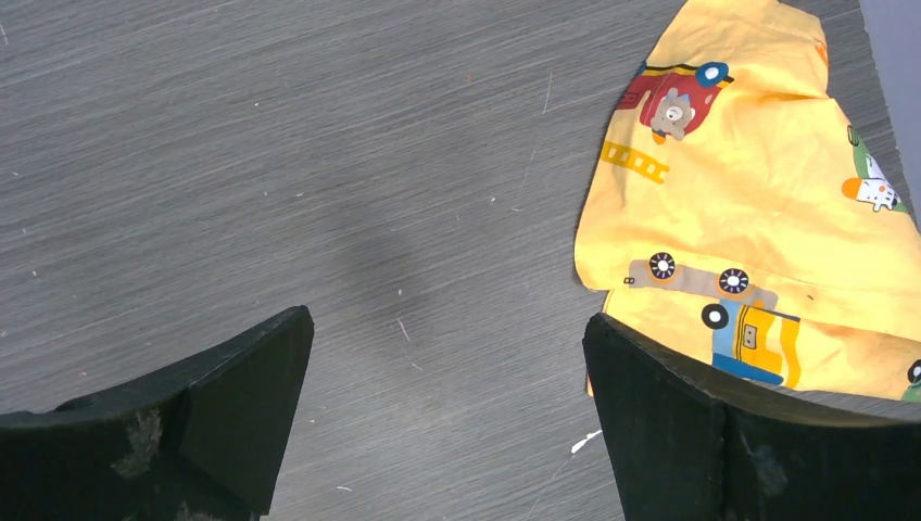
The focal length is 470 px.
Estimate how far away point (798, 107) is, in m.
0.286
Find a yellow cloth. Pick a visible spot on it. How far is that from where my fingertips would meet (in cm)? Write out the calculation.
Where the fingertips would meet: at (445, 323), depth ~ 14.9 cm
Yellow cloth: at (749, 244), depth ~ 29.7 cm
Forward = object depth - fingertip depth = 29.7 - 14.9 = 14.8 cm
Right of the fingertips ~ 19.1 cm
Down from the fingertips ~ -3.2 cm
Distance = sqrt(forward**2 + right**2 + down**2) = sqrt(14.8**2 + 19.1**2 + (-3.2)**2) = 24.4 cm
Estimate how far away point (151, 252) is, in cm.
30.0
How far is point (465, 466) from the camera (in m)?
0.320
